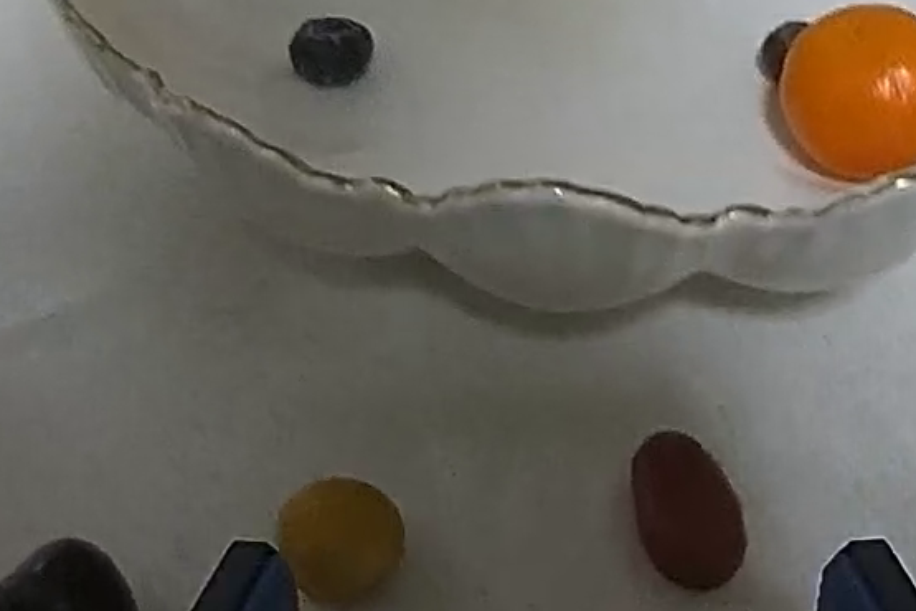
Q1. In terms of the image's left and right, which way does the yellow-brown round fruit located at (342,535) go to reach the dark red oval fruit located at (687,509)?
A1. right

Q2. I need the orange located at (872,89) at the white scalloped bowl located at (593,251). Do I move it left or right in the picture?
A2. left

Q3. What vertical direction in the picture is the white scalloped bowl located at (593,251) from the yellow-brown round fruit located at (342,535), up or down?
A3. up

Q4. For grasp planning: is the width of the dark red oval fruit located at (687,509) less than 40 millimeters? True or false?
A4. True

